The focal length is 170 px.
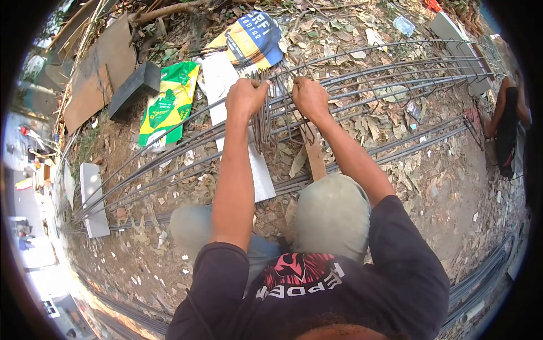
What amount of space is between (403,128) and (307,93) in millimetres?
503

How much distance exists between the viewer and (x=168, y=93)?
0.782 meters

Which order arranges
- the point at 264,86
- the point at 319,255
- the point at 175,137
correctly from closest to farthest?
the point at 319,255, the point at 264,86, the point at 175,137

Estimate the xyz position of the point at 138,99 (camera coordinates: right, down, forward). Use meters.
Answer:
(-0.844, -0.432, 0.813)

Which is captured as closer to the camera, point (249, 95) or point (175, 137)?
point (249, 95)

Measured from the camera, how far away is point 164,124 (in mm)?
697

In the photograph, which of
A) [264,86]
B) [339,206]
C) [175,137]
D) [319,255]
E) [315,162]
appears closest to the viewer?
[339,206]

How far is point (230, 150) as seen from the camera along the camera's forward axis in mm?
322

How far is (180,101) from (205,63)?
28.0 centimetres

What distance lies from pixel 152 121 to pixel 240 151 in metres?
0.740

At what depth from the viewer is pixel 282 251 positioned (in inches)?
18.61

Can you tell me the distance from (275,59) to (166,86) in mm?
609

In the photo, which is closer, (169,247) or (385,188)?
(385,188)

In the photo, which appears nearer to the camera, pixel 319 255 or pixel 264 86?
pixel 319 255

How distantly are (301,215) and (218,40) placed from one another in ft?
3.037

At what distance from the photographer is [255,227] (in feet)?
2.238

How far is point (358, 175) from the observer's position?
1.064 feet

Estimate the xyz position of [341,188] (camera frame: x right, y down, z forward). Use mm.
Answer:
(112, 34, 260)

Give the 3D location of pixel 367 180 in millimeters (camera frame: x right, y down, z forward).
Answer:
(195, 27, 312)

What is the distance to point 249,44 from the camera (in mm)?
703

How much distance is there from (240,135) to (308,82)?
223mm

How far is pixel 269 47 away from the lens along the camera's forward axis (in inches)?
26.52

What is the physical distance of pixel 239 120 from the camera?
318 millimetres
